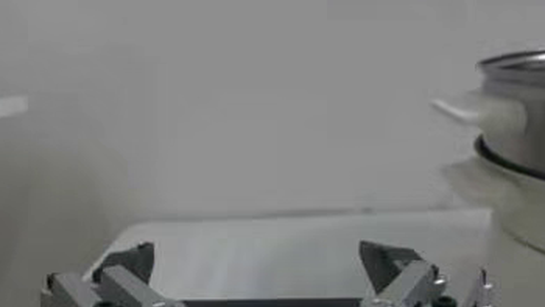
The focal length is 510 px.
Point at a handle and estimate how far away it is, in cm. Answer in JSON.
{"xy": [492, 112], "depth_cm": 36.5}
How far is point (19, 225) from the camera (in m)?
0.81
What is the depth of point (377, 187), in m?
0.72
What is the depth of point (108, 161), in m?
0.77
